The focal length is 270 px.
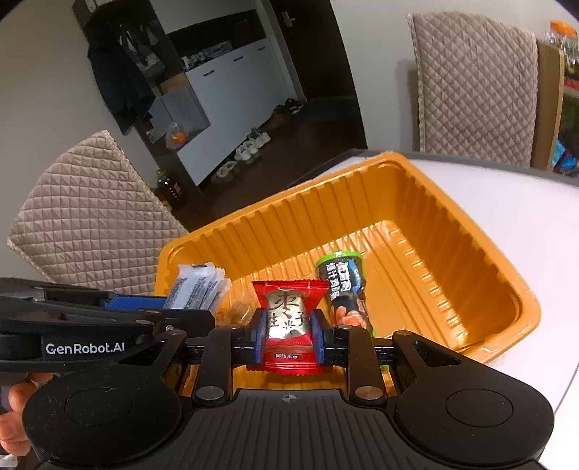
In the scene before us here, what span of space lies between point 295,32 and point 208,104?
51.85 inches

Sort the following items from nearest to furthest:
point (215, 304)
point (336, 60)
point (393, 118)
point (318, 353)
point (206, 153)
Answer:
point (318, 353)
point (215, 304)
point (393, 118)
point (206, 153)
point (336, 60)

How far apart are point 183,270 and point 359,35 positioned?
114.8 cm

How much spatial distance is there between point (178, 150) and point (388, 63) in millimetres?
1514

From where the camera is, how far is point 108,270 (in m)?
0.677

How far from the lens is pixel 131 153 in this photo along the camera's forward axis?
1.738 m

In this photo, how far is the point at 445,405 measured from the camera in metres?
0.047

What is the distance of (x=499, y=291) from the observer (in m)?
0.139

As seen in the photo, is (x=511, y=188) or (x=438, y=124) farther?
(x=438, y=124)

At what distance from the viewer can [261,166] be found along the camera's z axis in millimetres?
2050

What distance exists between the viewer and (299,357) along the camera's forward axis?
0.393 ft

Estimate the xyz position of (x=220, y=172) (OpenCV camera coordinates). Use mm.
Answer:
(-551, -618, 2063)

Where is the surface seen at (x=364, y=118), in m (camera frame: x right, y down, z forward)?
(0.359, -0.629, 1.154)

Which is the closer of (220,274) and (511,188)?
(220,274)

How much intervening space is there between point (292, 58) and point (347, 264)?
2.985 meters

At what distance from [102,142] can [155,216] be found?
28.6 centimetres

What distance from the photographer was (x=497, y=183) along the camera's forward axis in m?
0.263

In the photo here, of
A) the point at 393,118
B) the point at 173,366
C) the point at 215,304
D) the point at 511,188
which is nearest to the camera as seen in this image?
the point at 173,366

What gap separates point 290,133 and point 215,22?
129.7cm

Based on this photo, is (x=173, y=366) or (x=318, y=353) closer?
(x=173, y=366)

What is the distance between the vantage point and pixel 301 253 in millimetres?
286

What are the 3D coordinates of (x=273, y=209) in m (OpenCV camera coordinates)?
(-0.015, -0.038, 0.259)

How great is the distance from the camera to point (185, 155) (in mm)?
1819
